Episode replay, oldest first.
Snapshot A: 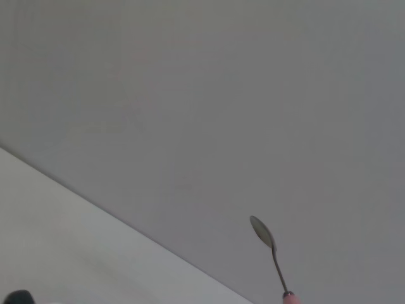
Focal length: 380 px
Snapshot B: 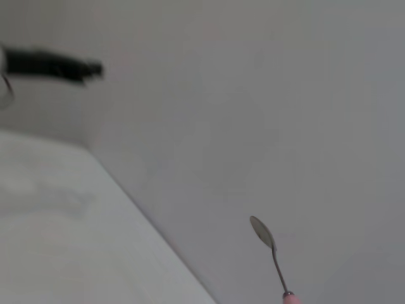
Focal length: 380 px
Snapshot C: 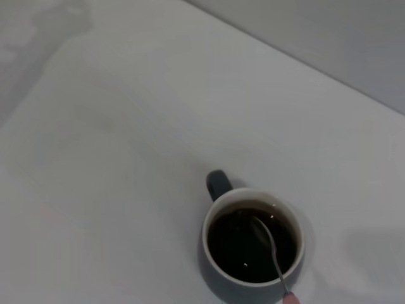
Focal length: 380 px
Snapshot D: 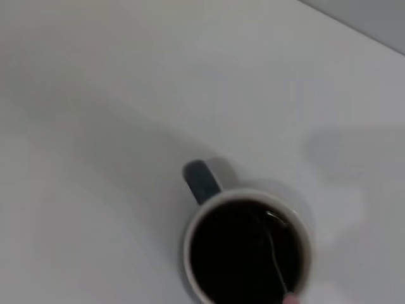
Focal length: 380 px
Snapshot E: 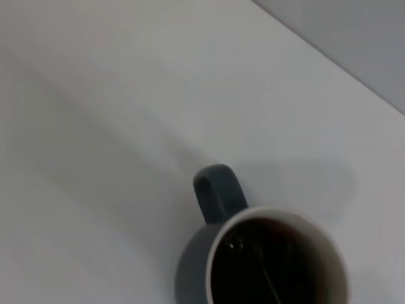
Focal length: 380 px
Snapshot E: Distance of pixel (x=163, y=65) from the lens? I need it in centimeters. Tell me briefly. Pixel (x=163, y=65) has a depth from the camera of 32.7 cm.
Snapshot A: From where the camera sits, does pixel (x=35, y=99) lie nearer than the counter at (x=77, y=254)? No.
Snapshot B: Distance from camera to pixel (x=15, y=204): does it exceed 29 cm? Yes.
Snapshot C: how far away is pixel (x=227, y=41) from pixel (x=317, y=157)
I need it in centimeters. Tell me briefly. The straight-line distance between pixel (x=317, y=157) and pixel (x=227, y=41) is 20.1 cm.
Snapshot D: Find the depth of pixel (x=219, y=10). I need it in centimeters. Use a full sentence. As far as I can tell, pixel (x=219, y=10) is 38.2 cm from the camera.
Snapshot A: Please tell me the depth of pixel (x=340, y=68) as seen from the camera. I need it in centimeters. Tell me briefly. Looking through the camera, pixel (x=340, y=68) is about 34.6 cm away.
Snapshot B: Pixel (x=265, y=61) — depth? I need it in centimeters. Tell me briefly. Pixel (x=265, y=61) sits 52.3 cm from the camera.
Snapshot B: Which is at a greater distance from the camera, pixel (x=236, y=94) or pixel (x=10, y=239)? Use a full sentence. Looking at pixel (x=236, y=94) and pixel (x=10, y=239), the one further back is pixel (x=236, y=94).
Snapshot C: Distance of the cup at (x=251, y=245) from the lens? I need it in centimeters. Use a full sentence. From the lens, the cup at (x=251, y=245) is about 32.6 cm away.
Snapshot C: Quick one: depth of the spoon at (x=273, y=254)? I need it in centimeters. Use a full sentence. The distance between the lens and the spoon at (x=273, y=254) is 30.9 cm.
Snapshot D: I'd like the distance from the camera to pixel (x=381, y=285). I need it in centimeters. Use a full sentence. From where the picture was taken, pixel (x=381, y=285) is about 30.2 cm away.
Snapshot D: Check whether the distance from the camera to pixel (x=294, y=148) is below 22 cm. No.
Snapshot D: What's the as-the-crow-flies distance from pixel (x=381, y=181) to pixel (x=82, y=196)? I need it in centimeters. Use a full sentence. Taking depth into account, pixel (x=381, y=181) and pixel (x=82, y=196) are 25.3 cm apart.
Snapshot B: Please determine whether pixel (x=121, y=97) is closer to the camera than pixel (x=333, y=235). No.
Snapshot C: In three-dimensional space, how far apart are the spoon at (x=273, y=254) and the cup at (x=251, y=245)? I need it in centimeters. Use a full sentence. The distance of the spoon at (x=273, y=254) from the cup at (x=251, y=245) is about 2.3 cm.
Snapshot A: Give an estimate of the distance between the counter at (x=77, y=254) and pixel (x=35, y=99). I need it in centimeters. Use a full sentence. Between the counter at (x=77, y=254) and pixel (x=35, y=99), the distance is 21.6 cm.
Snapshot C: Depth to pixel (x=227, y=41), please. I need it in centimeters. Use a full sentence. Relative to the camera, pixel (x=227, y=41) sits at a depth of 51.2 cm.
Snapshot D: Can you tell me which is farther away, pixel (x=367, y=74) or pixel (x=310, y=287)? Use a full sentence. Depth comparison of pixel (x=367, y=74) and pixel (x=310, y=287): the farther is pixel (x=367, y=74).
